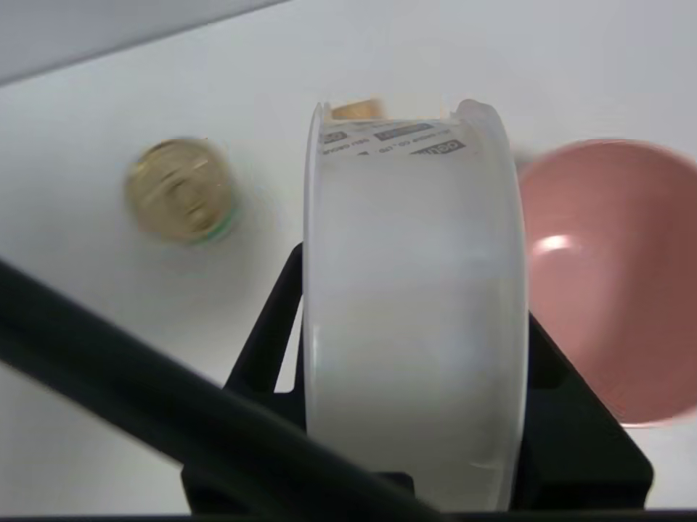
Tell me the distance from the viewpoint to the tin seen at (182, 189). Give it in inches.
11.6 in

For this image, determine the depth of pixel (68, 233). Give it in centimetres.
33.0 cm

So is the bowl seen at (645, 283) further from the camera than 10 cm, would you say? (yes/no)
Yes

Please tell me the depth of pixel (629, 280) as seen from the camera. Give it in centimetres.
29.8 cm

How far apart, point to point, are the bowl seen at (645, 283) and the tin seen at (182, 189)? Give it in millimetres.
296 mm

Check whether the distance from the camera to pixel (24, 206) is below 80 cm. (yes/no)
Yes

